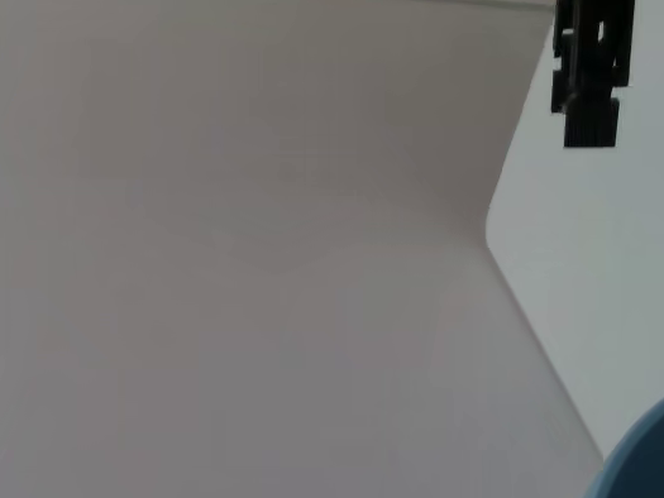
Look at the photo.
* **the surface at <395, 68> or the surface at <20, 293> farther away:** surface at <395, 68>
* **closest to lens, the surface at <435, 173> or the surface at <43, 354>:** surface at <43, 354>
* **the surface at <507, 186> depth from viewpoint (centimetres):** 67.6
